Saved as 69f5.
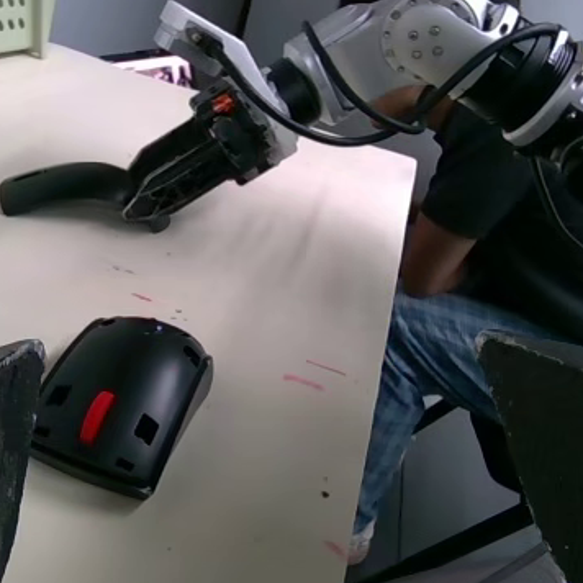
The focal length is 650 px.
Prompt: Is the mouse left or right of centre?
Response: left

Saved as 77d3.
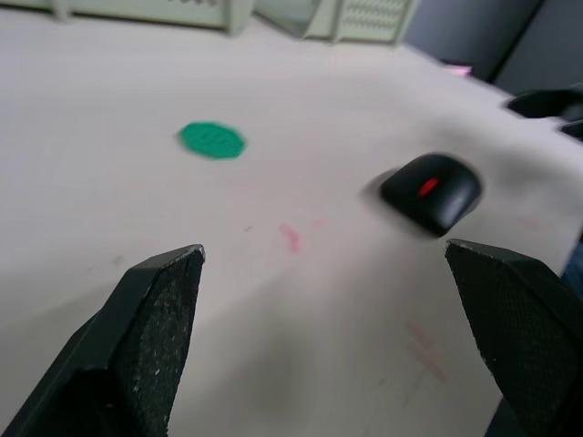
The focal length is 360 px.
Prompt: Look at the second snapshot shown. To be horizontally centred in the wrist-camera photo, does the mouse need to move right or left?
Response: left

